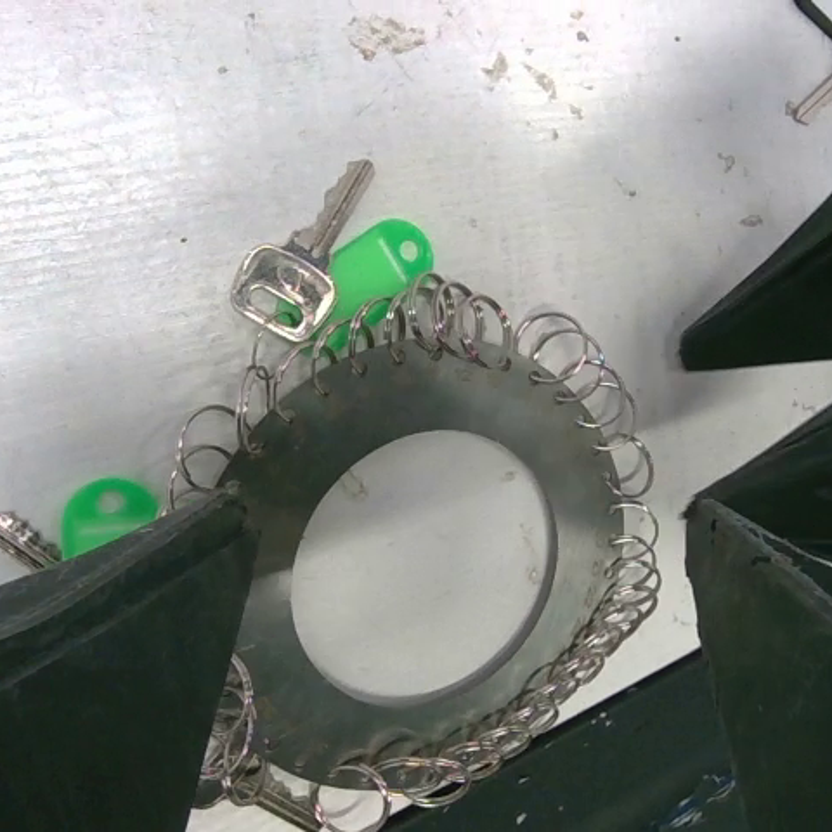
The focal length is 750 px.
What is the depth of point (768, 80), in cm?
27.0
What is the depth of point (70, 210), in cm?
17.2
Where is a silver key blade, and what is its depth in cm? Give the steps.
Position in the image: (318, 234)
Edge pixels: (307, 253), (357, 160)
Apparent size = sqrt((357 - 307)^2 + (253 - 160)^2) = 106 px
Real size: about 2.9 cm
Depth = focal length * real size / apparent size = 750 * 2.9 / 106 = 20.5 cm
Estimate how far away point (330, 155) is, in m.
0.199
